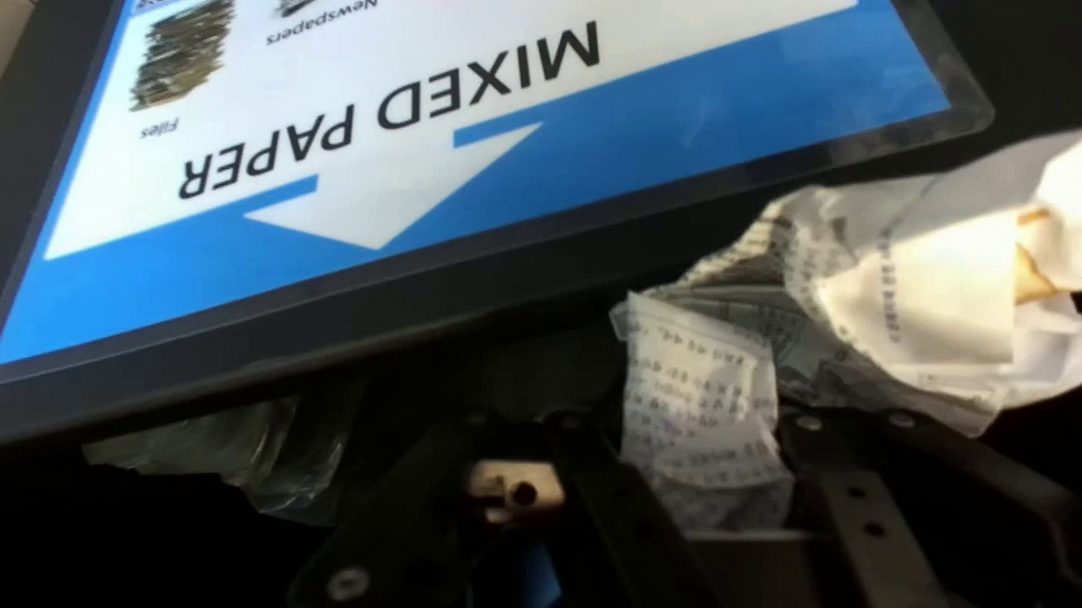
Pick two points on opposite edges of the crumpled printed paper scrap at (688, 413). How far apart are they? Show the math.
True size ≈ 2.9 cm
Edge pixels: (622, 412), (779, 416)
Size in the image = √((779 - 622)² + (416 - 412)²) = 157 px
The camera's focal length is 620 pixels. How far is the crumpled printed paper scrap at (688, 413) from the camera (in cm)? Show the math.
Distance = focal length · true size / size in the image = 620 · 2.9 / 157 = 11.5 cm
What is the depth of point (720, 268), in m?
0.13
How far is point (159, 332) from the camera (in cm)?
18.3
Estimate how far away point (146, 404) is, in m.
0.18
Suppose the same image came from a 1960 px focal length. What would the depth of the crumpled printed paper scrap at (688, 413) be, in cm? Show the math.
Distance = focal length · true size / size in the image = 1960 · 2.9 / 157 = 36.2 cm
